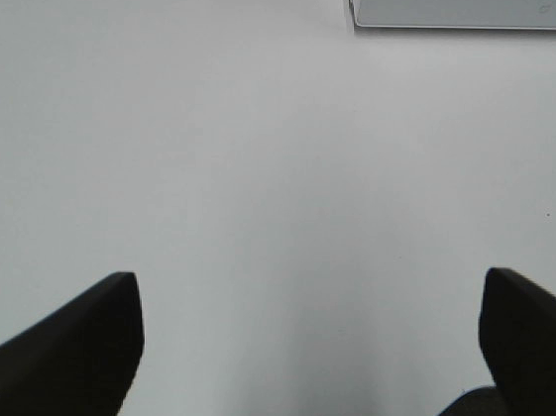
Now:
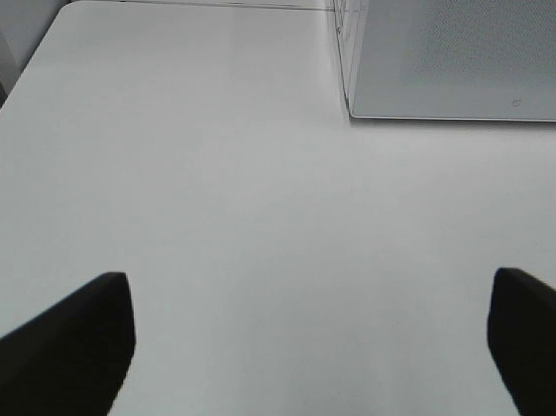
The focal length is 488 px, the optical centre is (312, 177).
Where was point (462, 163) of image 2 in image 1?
[477, 81]
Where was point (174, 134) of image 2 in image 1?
[158, 47]
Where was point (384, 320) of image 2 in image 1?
[386, 256]
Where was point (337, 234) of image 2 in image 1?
[338, 163]
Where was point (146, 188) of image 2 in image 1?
[129, 111]
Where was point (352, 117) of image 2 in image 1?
[357, 26]
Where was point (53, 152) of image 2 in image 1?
[23, 68]
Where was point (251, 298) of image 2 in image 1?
[247, 234]
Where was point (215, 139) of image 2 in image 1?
[204, 53]
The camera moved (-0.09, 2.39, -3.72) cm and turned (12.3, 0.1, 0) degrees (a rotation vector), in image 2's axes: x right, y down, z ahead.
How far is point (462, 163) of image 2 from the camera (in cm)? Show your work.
Match in image 1: (477, 81)
Lens distortion: small
Corrected for the turn = (477, 81) rotated by (-12.3, -0.1, 0) degrees = (473, 187)
Shift in y = 187 - 163 = 24 px
Pixels from centre = 187 - 177 = 10 px
Depth = (focal length × move down - pixels from centre × move ahead) / shift = (488 × 2.39 - 10 × (-3.72)) / 24 = (1166.32 - (-37.2)) / 24 = 1203.52 / 24 = 50.1 cm
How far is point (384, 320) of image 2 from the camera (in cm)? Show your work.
Match in image 1: (386, 256)
Lens distortion: small
Corrected for the turn = (386, 256) rotated by (-12.3, -0.1, 0) degrees = (390, 369)
Shift in y = 369 - 320 = 49 px
Pixels from centre = 369 - 177 = 192 px
Depth = (focal length × move down - pixels from centre × move ahead) / shift = (488 × 2.39 - 192 × (-3.72)) / 49 = (1166.32 - (-714.24)) / 49 = 1880.56 / 49 = 38.4 cm
